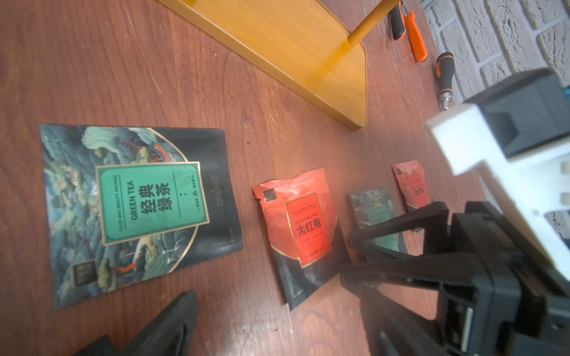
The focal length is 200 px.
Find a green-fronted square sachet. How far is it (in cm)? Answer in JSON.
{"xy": [153, 200], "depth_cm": 11.2}
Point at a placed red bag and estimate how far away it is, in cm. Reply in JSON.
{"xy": [299, 210], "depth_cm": 16.9}
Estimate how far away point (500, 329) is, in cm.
10.3
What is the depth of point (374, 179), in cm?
24.0
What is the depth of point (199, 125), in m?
0.14
